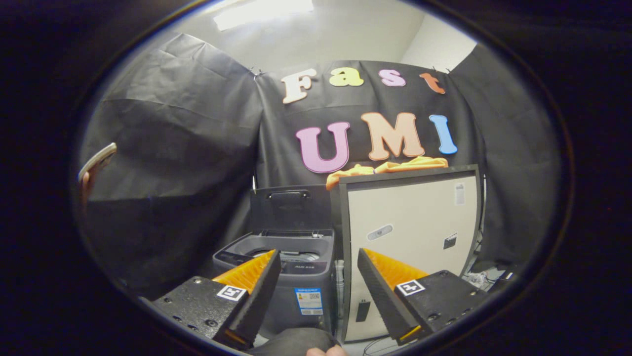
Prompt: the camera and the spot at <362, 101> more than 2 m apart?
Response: no

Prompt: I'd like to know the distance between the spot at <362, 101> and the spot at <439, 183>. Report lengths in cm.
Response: roughly 76.3 cm

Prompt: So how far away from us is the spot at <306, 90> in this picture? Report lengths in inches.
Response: roughly 34.6 in

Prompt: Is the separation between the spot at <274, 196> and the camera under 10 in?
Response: no

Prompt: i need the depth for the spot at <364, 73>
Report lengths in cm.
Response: roughly 80.0 cm

